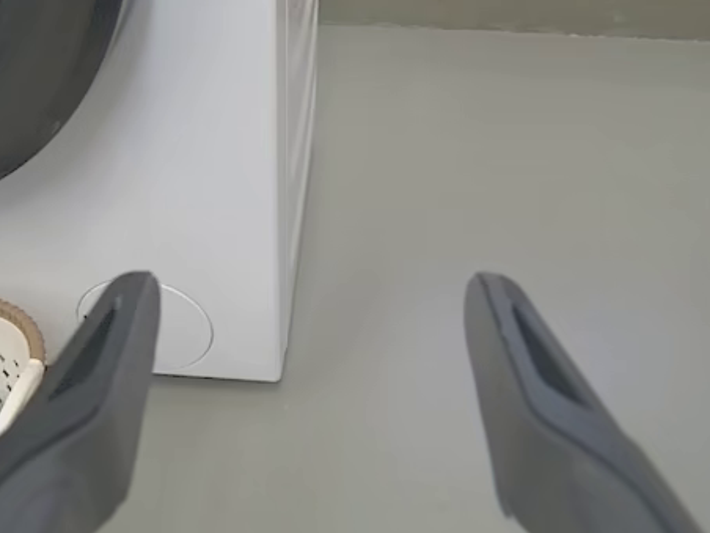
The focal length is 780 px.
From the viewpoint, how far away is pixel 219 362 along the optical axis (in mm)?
620

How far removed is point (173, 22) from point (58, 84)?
0.240ft

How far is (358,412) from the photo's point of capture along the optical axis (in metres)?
0.646

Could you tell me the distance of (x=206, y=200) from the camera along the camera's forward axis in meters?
0.506

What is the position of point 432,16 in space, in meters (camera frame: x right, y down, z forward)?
(0.119, -0.391, 1.201)

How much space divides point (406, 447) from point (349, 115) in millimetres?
490

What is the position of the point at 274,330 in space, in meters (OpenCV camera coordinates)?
(-0.063, 0.047, 0.594)

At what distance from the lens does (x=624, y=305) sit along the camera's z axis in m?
0.756

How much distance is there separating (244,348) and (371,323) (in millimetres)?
150

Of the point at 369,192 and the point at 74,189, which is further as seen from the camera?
the point at 369,192

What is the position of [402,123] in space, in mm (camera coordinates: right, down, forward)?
(57, -180, 978)

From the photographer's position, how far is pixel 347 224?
0.825 meters

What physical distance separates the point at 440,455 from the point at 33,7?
17.05 inches

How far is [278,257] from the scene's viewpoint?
542mm

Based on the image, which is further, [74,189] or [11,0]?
[74,189]

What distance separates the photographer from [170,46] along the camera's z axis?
429 millimetres

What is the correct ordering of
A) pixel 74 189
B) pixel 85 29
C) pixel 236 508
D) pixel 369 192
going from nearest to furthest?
pixel 85 29 < pixel 74 189 < pixel 236 508 < pixel 369 192

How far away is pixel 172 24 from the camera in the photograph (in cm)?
41.9

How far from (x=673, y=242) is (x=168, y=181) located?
1.814 feet

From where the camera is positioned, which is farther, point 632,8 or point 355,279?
point 632,8

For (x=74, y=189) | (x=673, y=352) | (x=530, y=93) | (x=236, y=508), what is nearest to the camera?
(x=74, y=189)

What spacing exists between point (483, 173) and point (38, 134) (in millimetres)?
585

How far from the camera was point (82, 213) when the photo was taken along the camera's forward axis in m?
0.517
